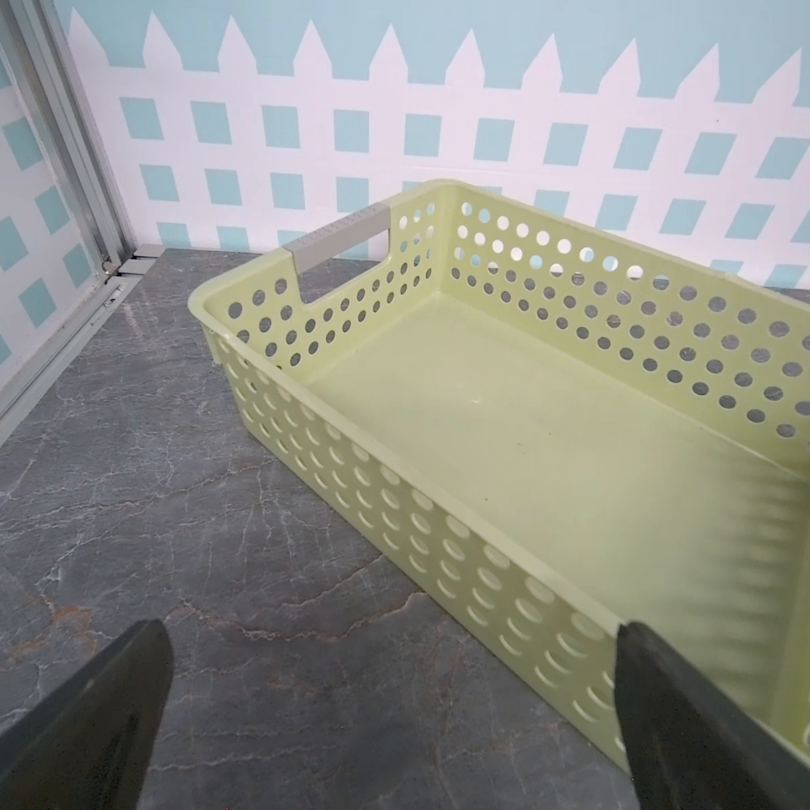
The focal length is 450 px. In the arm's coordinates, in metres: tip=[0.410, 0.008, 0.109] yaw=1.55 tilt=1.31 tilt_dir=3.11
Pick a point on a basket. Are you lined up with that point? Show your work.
Basket: at (611, 440)
Spot straight below the gripper: (375, 770)
Offset right in the picture ~ 0.137 m
Offset up in the picture ~ 0.143 m
Picture right, in the arm's axes = (cos(yaw), sin(yaw)) = (cos(1.55), sin(1.55)) = (0.021, 1.000)
Picture up, in the arm's axes = (-sin(yaw), cos(yaw)) = (-1.000, 0.021)
Move = offset right * picture right + offset up * picture up = 0.137 * (0.021, 1.000) + 0.143 * (-1.000, 0.021) = (-0.140, 0.140) m
New position = tip + move = (0.410, 0.008) + (-0.140, 0.140) = (0.270, 0.148) m
Length of the move = sqrt((-0.140)**2 + 0.140**2) = 0.198 m
Lined up (within 0.02 m)? 0.198 >= 0.02, so no
